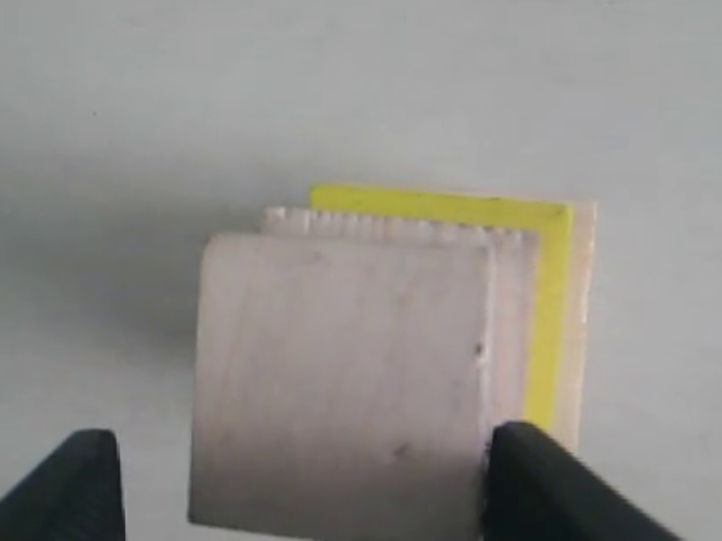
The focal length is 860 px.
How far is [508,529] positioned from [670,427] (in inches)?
9.51

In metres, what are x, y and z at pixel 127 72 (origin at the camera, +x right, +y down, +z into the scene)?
(-0.101, -0.086, 0.364)

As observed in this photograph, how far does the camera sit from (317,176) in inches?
13.71

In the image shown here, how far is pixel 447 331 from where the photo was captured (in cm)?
11.0

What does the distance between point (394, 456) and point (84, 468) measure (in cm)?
3.8

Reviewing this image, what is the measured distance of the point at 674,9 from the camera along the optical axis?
0.326 meters

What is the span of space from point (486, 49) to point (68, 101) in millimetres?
180

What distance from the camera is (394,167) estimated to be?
1.124 feet

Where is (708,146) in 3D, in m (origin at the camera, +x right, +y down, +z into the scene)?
(0.125, -0.045, 0.323)

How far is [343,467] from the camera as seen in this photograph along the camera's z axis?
11.2 cm

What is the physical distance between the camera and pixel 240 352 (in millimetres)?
115

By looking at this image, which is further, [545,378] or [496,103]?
[496,103]

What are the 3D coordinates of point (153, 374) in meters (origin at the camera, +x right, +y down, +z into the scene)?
(-0.088, 0.044, 0.360)

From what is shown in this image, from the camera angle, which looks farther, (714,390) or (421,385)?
(714,390)

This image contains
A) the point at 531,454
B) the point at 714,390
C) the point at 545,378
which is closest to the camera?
the point at 531,454

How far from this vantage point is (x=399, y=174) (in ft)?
1.124

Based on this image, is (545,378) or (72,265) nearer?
(545,378)

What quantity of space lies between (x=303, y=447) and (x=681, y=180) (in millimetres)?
252

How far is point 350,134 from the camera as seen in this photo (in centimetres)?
34.6

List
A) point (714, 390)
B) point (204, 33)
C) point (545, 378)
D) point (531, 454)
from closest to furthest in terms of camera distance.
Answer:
point (531, 454) < point (545, 378) < point (714, 390) < point (204, 33)

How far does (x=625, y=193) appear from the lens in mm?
328

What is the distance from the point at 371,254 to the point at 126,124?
0.914 feet
